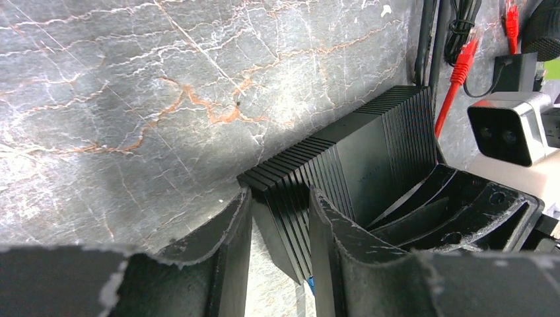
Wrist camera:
- Along the camera axes (x right, y down, z forward), how far is the small black adapter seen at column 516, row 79 from the camera in each direction? Give signed values in centimetres.
= (23.1, -8.0, 28.3)
- how far is the red plug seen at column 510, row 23 from the camera along each axis (x right, y down, z forward)? give three numbers in centimetres.
= (22.4, -13.6, 28.2)
